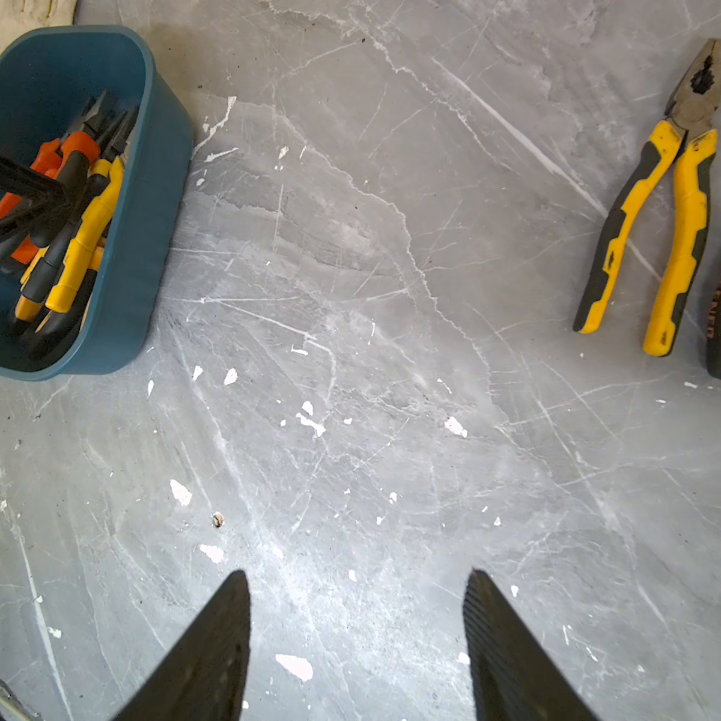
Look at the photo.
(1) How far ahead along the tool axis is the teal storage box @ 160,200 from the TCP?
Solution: Along the gripper's pointing direction, the teal storage box @ 160,200 lies ahead of the fingertips by 10 in.
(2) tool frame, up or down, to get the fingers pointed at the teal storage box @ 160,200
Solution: In gripper coordinates, pointing straight at the teal storage box @ 160,200 requires the gripper to move up.
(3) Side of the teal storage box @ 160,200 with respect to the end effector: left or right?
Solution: With respect to the fingers, the teal storage box @ 160,200 is located on the left.
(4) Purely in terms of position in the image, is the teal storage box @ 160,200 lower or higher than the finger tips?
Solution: The teal storage box @ 160,200 is higher in the image.
